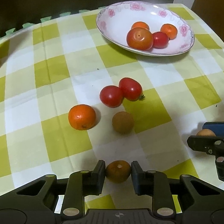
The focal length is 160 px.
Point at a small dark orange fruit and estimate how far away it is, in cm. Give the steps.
Position in the image: (118, 171)
Edges: (118, 160), (118, 183)
Apparent span = 183 - 160 = 23 px
Actual span: about 2.2 cm
Depth = focal length * actual span / apparent span = 160 * 2.2 / 23 = 15.3 cm
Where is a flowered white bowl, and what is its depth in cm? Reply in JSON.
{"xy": [110, 24], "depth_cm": 25.6}
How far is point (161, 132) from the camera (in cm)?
20.2
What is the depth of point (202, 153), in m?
0.195
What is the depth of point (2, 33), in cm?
25.5
